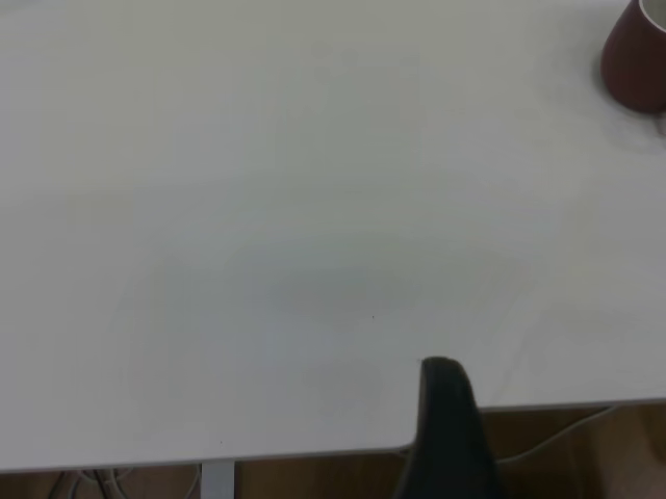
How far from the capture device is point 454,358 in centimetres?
46.9

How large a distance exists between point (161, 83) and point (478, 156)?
290mm

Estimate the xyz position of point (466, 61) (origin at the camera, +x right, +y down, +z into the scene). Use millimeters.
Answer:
(116, -179, 587)

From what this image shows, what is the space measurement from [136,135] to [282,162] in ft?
0.427

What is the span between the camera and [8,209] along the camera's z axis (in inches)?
20.74

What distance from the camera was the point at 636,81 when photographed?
0.534 meters

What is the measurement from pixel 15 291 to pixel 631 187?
498mm

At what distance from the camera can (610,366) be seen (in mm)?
466

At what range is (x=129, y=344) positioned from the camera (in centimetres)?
47.7

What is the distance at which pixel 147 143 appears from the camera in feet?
1.813

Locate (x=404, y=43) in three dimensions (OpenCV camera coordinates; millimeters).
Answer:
(60, -200, 597)

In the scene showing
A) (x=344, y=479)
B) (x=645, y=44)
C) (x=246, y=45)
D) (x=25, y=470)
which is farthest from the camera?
(x=344, y=479)

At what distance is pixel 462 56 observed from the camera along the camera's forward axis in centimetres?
58.9

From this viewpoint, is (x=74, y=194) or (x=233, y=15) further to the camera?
(x=233, y=15)

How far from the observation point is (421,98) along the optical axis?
570 mm

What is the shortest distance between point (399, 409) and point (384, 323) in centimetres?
37.8

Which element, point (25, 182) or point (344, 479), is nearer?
point (25, 182)

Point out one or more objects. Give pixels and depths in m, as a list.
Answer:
- red cup [637,57]: 0.518 m
